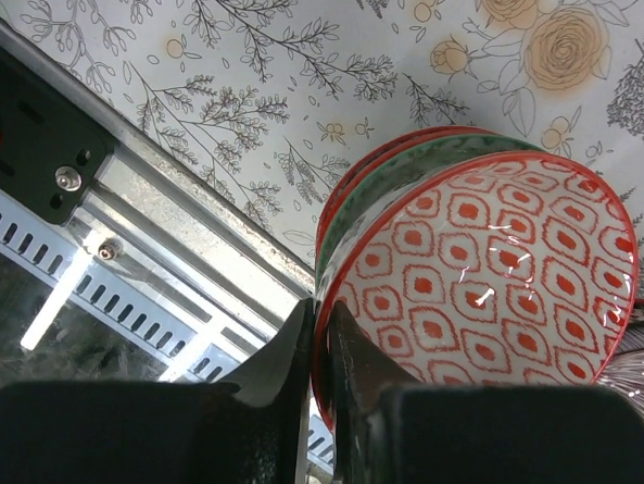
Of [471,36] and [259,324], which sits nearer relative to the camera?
[471,36]

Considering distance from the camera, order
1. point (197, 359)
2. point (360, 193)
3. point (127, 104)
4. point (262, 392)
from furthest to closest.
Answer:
point (197, 359)
point (127, 104)
point (360, 193)
point (262, 392)

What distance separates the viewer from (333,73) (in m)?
0.228

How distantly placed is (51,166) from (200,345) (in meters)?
0.147

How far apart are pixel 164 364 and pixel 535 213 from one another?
0.266 m

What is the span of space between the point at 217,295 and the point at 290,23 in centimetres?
17.0

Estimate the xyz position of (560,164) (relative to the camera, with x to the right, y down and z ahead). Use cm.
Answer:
(7.6, -2.5, 13.4)

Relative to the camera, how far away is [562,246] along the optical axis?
170 millimetres

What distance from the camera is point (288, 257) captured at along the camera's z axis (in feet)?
0.891

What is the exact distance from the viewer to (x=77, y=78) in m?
0.238

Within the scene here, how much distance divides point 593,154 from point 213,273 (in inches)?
9.34

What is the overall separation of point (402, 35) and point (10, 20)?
208 millimetres

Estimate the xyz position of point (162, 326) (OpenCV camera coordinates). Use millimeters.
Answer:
(-112, 60, 297)

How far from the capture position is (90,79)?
0.779ft

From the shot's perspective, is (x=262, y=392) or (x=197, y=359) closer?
(x=262, y=392)

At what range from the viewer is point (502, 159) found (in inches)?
5.27

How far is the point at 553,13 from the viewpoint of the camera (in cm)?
21.1

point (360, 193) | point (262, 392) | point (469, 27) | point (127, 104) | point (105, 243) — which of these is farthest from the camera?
point (105, 243)

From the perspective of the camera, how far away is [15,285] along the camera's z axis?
0.291 metres

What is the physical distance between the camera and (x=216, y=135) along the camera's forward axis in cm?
24.5

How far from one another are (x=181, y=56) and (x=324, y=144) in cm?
8.9

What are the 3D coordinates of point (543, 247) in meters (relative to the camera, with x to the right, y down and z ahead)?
(0.091, 0.002, 0.174)
